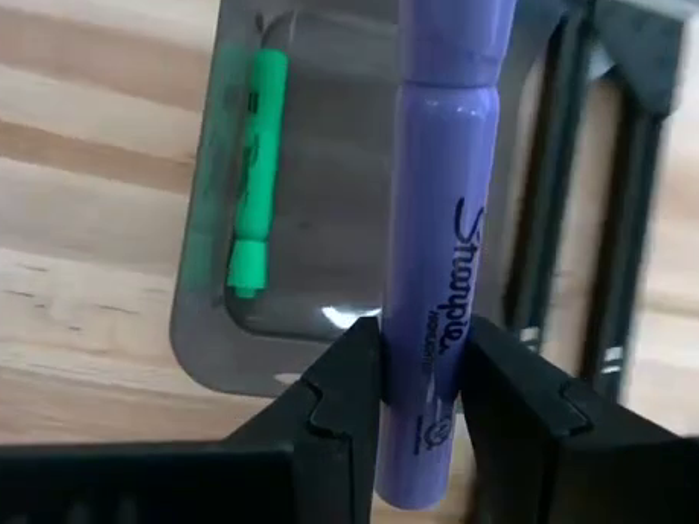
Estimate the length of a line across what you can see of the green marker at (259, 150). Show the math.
True span ~ 12.7 cm
Edges: (245, 298), (270, 49)
Span in the image = sqrt((270 - 245)**2 + (298 - 49)**2) = 250 px
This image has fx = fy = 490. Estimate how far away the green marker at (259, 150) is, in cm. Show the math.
Depth = focal length * true span / span in the image = 490 * 12.7 / 250 = 24.9 cm
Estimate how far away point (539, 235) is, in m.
0.284
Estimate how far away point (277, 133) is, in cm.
25.5
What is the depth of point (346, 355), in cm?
8.3
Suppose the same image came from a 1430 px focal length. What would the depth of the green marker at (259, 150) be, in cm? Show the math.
Depth = focal length * true span / span in the image = 1430 * 12.7 / 250 = 72.6 cm
